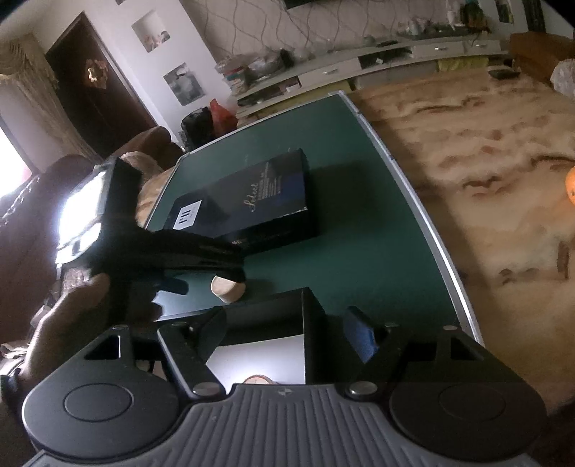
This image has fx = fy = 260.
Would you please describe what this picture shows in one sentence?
A gripper's black fingers reach over a dark green surface holding an open black box with a pale interior and a closed black box, with a mottled beige surface to the right and a cluttered room behind.
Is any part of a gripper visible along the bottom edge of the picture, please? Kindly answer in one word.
Yes
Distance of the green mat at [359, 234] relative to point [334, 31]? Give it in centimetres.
205.6 cm
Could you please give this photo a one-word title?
Workspace
